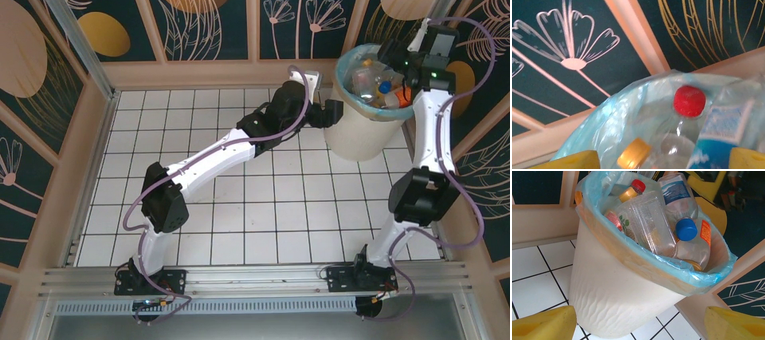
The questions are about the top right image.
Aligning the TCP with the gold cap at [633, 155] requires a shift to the left.
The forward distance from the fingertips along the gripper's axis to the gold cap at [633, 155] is 58 mm.
